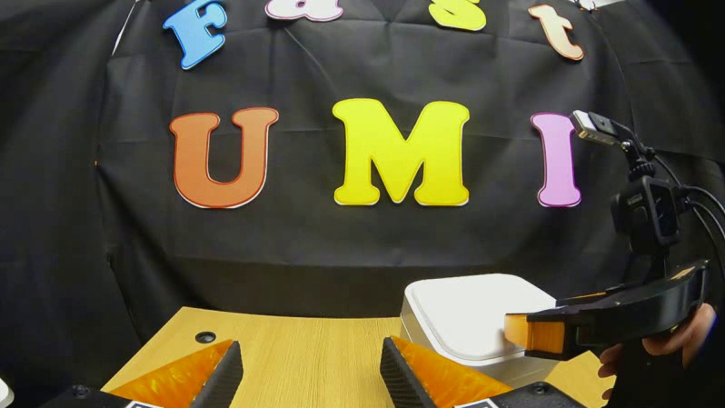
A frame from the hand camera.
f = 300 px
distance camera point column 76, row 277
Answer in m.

The depth is 0.467 m.

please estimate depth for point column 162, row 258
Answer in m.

0.641 m, roughly.

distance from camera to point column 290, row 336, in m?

0.593 m.

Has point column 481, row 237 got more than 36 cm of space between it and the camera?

Yes

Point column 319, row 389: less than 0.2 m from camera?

No

